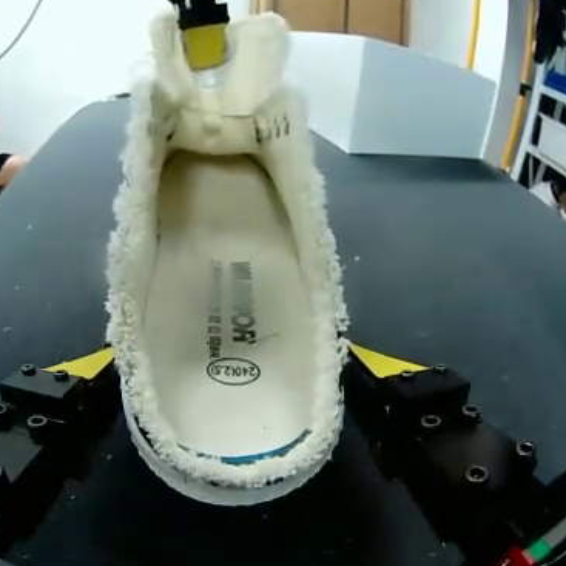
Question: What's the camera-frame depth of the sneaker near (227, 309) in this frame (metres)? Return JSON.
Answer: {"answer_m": 0.123}

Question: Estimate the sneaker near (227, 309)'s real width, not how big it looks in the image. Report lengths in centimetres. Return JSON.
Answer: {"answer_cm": 7.5}

